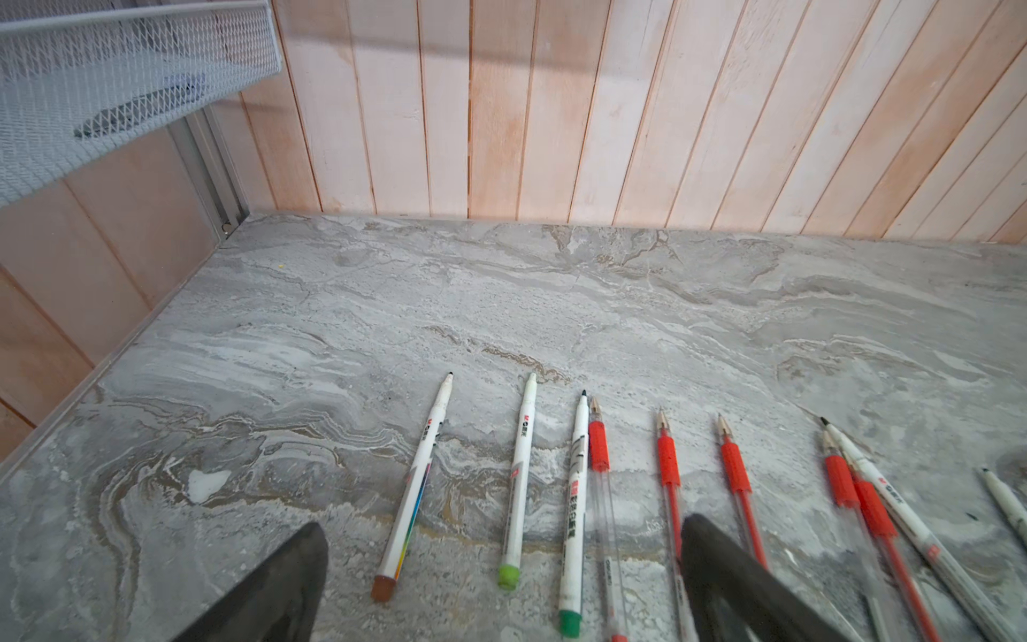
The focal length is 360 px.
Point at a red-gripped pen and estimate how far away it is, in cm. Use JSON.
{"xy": [740, 484], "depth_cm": 21.3}
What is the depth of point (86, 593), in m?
0.16
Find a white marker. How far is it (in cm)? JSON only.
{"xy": [526, 422], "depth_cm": 23.2}
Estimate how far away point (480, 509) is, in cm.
20.0
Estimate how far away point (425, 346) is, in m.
0.28
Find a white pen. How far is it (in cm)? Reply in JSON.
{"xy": [386, 576], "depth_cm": 16.7}
